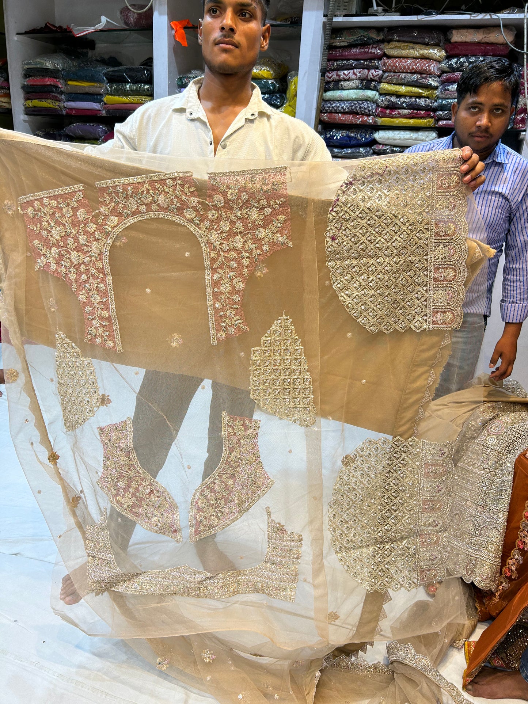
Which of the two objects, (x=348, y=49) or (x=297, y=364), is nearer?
(x=297, y=364)

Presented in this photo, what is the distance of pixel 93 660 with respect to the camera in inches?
54.9

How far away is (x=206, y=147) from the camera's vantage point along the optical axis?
137 cm

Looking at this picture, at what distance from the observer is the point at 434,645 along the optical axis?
1430 mm

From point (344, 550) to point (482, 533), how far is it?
0.41 metres

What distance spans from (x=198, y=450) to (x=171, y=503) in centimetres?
15

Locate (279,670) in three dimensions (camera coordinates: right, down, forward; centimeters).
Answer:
(4, 79, 133)

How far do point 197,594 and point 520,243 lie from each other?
148 cm

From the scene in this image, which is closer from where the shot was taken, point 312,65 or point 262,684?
point 262,684

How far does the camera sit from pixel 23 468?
1285mm

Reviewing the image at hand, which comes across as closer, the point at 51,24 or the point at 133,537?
the point at 133,537

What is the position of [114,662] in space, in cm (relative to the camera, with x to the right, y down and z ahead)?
(-39, 81, 139)

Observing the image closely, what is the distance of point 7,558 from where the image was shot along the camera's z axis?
1.72 metres

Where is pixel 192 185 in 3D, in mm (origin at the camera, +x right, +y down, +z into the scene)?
(-151, -348, 1120)

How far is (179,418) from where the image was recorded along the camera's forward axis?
4.16 ft

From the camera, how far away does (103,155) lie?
114 cm

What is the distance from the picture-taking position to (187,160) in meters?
1.12

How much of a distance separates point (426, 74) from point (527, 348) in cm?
151

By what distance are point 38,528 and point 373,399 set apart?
1.35 metres

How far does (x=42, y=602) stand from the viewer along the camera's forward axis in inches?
61.5

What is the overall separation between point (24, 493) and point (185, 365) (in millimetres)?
1229

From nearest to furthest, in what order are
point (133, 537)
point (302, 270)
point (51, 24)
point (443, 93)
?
1. point (302, 270)
2. point (133, 537)
3. point (443, 93)
4. point (51, 24)

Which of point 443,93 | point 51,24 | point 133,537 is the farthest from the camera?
point 51,24
